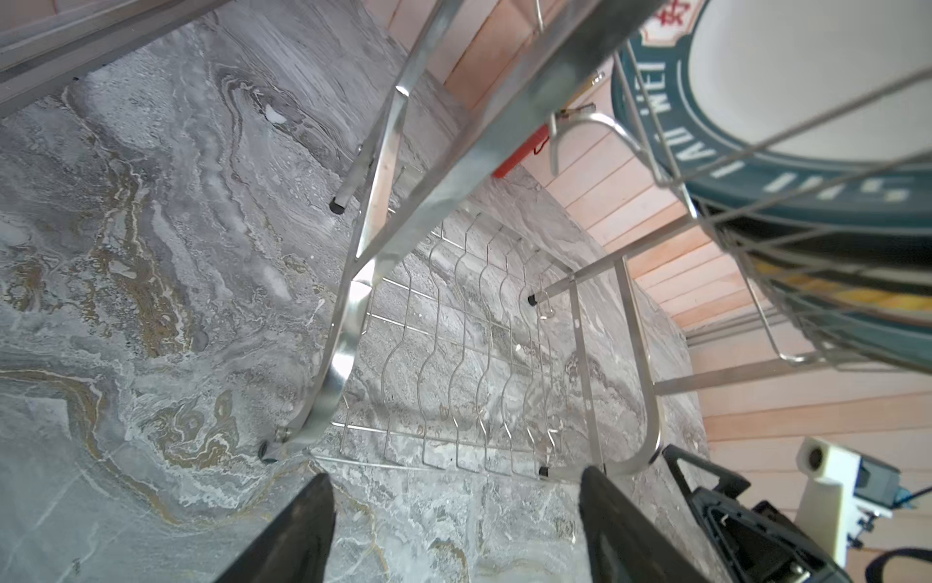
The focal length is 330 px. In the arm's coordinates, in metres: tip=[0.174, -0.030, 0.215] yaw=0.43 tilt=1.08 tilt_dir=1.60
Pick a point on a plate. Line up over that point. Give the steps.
Plate: pixel (745, 65)
Going straight down, the gripper lands at: (287, 489)
Offset right in the image ≈ 0.081 m
Offset up in the image ≈ 0.143 m
Image right, in the arm's axes = (cos(yaw), sin(yaw)) = (cos(0.43), sin(0.43)) = (0.909, 0.417)
Image up, in the arm's axes = (-sin(yaw), cos(yaw)) = (-0.417, 0.909)
Move = offset right × image right + offset up × image up = 0.081 × (0.909, 0.417) + 0.143 × (-0.417, 0.909) = (0.014, 0.164) m
Target = tip + move = (0.174, -0.030) + (0.014, 0.164) = (0.188, 0.134) m
Length of the move = √(0.014² + 0.164²) = 0.165 m
Lined up before moving (within 0.02 m)? 0.165 ≥ 0.02, so no
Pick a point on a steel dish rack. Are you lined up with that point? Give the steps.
Steel dish rack: pixel (525, 432)
Going straight down, the gripper lands at: (287, 489)
Offset right in the image ≈ 0.266 m
Offset up in the image ≈ 0.054 m
Image right, in the arm's axes = (cos(yaw), sin(yaw)) = (cos(0.43), sin(0.43)) = (0.909, 0.417)
Image up, in the arm's axes = (-sin(yaw), cos(yaw)) = (-0.417, 0.909)
Move = offset right × image right + offset up × image up = 0.266 × (0.909, 0.417) + 0.054 × (-0.417, 0.909) = (0.219, 0.160) m
Target = tip + move = (0.174, -0.030) + (0.219, 0.160) = (0.393, 0.130) m
Length of the move = √(0.219² + 0.160²) = 0.271 m
Lined up (within 0.02 m)? 0.271 ≥ 0.02, so no
